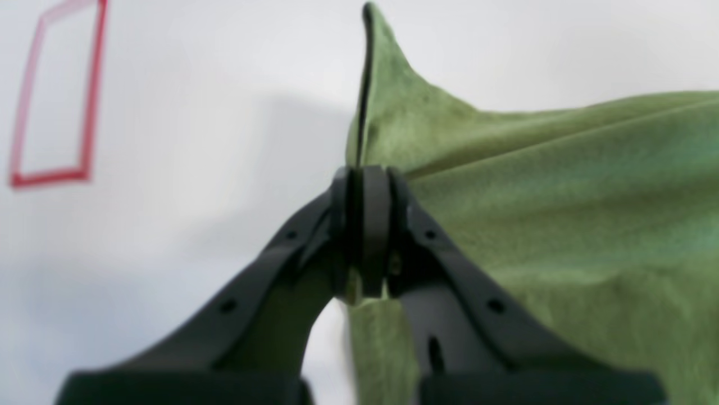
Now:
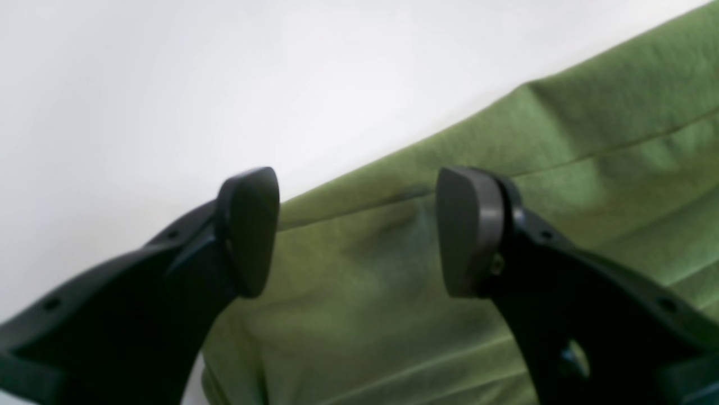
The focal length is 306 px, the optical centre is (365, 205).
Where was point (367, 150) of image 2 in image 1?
out of view
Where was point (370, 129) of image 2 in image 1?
out of view
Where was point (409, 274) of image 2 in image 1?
out of view
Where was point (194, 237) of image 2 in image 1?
on the gripper
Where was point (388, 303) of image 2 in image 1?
out of view
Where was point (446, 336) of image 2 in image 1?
out of view
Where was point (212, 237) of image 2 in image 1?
on the gripper
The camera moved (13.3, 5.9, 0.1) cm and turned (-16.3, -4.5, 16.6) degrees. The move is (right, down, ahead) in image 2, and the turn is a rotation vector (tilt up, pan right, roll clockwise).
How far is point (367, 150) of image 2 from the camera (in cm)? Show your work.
Match in image 1: out of view, so can't triangulate
Depth ≈ 13.8 cm
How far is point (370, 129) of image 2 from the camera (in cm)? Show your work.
Match in image 1: out of view, so can't triangulate
Depth ≈ 14.0 cm
